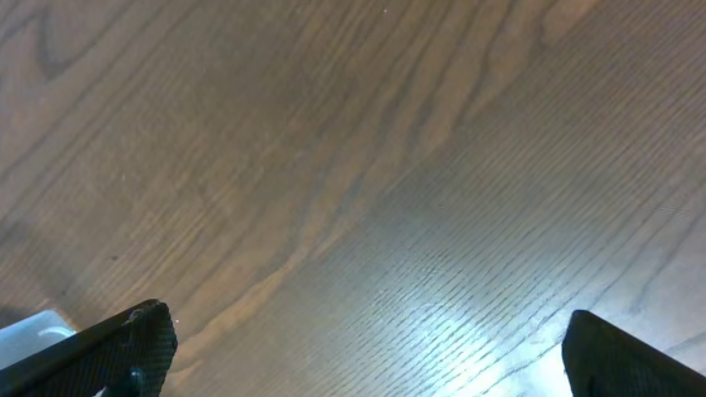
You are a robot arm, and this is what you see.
pixel [504, 392] compared to pixel [67, 373], nearer: pixel [67, 373]
depth at pixel [281, 129] (m): 0.301
pixel [377, 101] z distance from camera (m): 0.284
